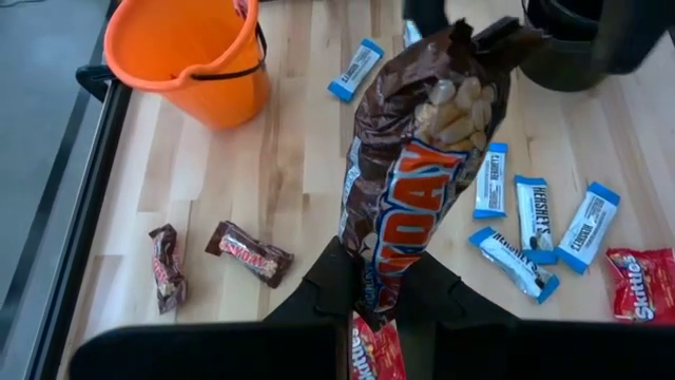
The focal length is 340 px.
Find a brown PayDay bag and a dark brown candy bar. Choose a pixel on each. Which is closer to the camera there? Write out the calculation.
Brown PayDay bag: pixel (432, 107), depth ≈ 6.4 cm
Dark brown candy bar: pixel (268, 260), depth ≈ 36.9 cm
Depths: 6.4 < 36.9
Answer: brown PayDay bag
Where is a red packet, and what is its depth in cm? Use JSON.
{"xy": [643, 270], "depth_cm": 31.6}
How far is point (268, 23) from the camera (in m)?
0.514
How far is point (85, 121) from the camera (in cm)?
161.8
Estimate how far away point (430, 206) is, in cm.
7.5
